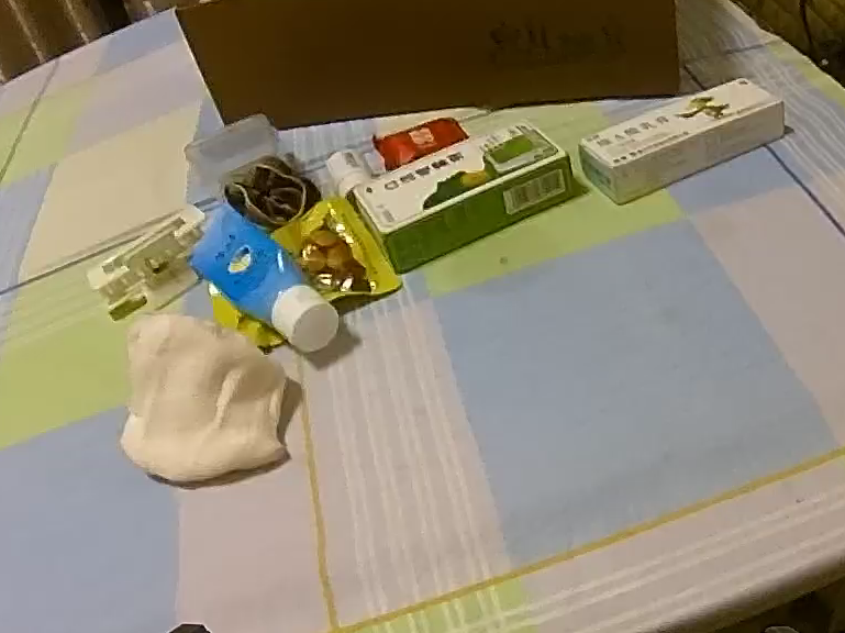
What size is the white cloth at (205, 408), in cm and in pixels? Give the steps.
Real span ≈ 7.5 cm
Endpoints: (201, 481), (210, 323)
Span in pixels = sqrt((210 - 201)^2 + (481 - 323)^2) = 158 px
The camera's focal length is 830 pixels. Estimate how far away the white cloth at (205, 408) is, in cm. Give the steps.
Distance = focal length * real span / span in pixels = 830 * 7.5 / 158 = 39.4 cm
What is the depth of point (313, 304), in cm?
39.9
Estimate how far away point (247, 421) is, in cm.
38.0
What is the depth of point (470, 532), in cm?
34.0
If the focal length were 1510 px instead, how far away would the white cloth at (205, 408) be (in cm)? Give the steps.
Distance = focal length * real span / span in pixels = 1510 * 7.5 / 158 = 71.7 cm
